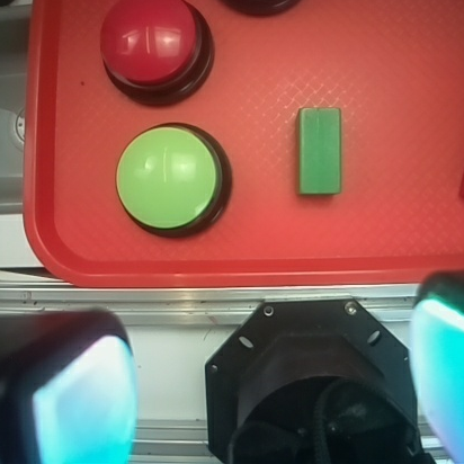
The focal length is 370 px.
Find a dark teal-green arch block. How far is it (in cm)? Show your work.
Position in the image: (320, 150)
Edge pixels: (320, 108), (320, 194)
Apparent span = 194 - 108 = 86 px
Physical span ~ 6.0 cm
Depth = focal length * physical span / apparent span = 370 * 6.0 / 86 = 25.8 cm
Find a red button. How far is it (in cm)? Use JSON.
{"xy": [154, 39], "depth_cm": 25.4}
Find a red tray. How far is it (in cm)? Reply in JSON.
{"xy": [418, 210], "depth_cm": 28.8}
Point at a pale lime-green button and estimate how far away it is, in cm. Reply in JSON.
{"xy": [168, 179], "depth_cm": 25.5}
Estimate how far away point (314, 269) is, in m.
0.277
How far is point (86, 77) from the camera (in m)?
0.289
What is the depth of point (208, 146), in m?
0.263
